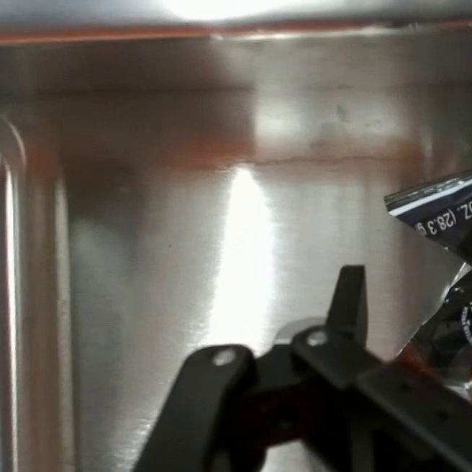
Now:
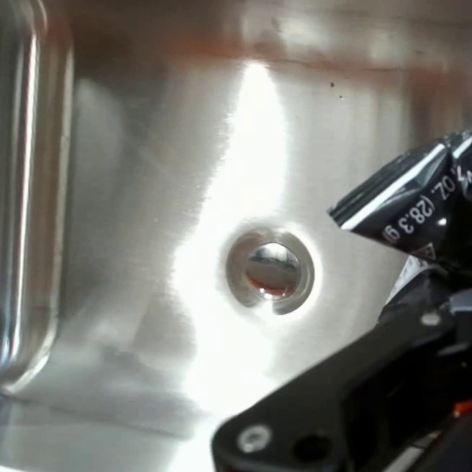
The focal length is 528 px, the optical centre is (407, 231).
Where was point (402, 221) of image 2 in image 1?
moved
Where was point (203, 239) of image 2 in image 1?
hidden
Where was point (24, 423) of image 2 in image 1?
out of view
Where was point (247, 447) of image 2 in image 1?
on the gripper
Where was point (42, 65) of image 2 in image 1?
[23, 214]
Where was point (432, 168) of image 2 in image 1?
moved
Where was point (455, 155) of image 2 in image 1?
moved
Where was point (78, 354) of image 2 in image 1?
out of view
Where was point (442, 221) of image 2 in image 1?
moved
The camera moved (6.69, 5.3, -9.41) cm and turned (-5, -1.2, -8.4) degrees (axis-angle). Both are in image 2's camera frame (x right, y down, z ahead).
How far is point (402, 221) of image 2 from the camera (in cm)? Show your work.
Same point in image 1: it moved, so can't triangulate
Depth by eye: about 14.4 cm
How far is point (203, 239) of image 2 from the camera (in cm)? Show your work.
Same point in image 1: hidden, so can't triangulate
Depth by eye: about 37.8 cm
